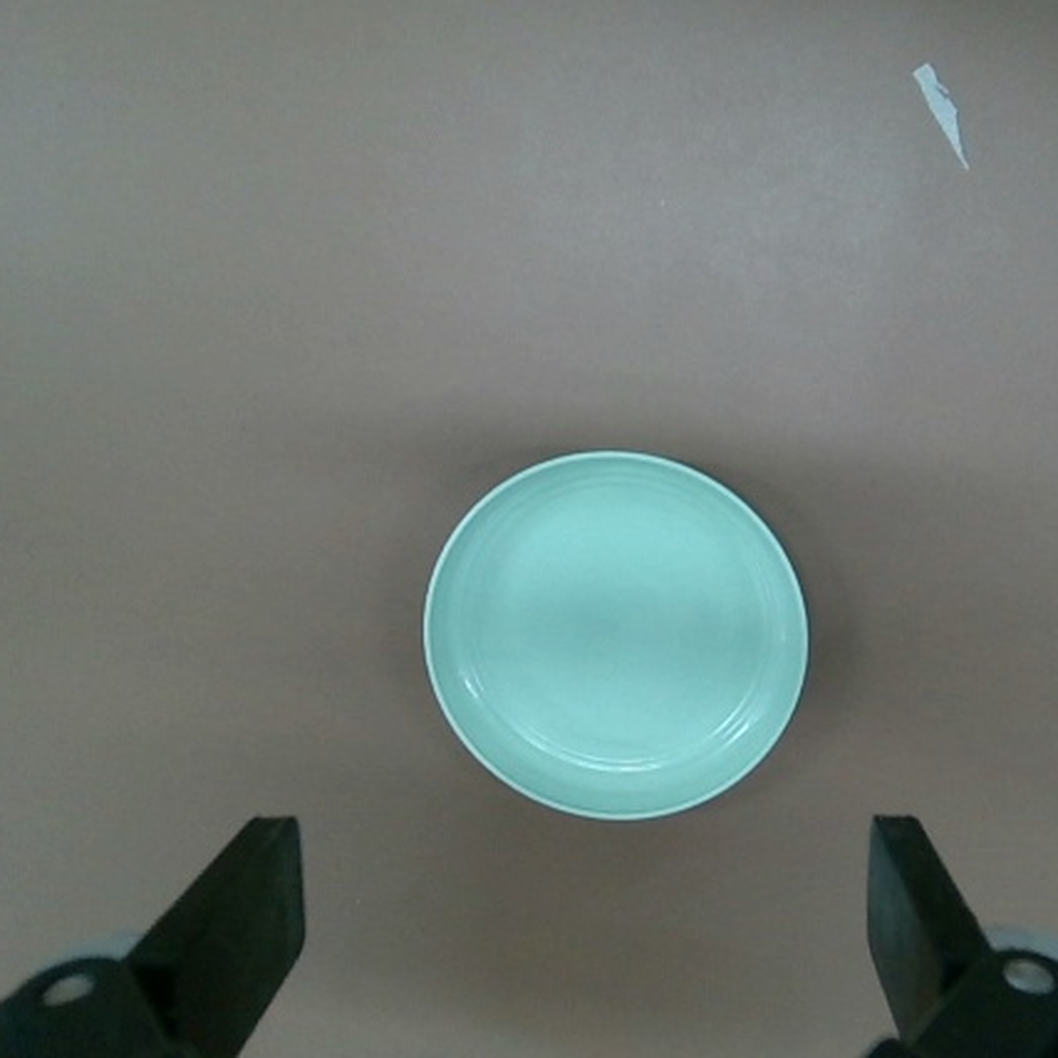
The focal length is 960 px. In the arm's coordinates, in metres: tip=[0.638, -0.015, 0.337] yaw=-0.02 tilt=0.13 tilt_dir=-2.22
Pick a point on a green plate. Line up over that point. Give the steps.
Green plate: at (618, 618)
Where the gripper would land: (677, 475)
Offset right in the image ≈ -0.033 m
Offset up in the image ≈ -0.080 m
Image right, in the arm's axes = (cos(yaw), sin(yaw)) = (cos(-0.02), sin(-0.02)) = (1.000, -0.020)
Image up, in the arm's axes = (-sin(yaw), cos(yaw)) = (0.020, 1.000)
Move = offset right × image right + offset up × image up = -0.033 × (1.000, -0.020) + (-0.080) × (0.020, 1.000) = (-0.035, -0.079) m
New position = tip + move = (0.638, -0.015) + (-0.035, -0.079) = (0.603, -0.094) m
Length of the move = √((-0.035)² + (-0.079)²) = 0.086 m
Lined up already (within 0.02 m)? 0.086 ≥ 0.02, so no
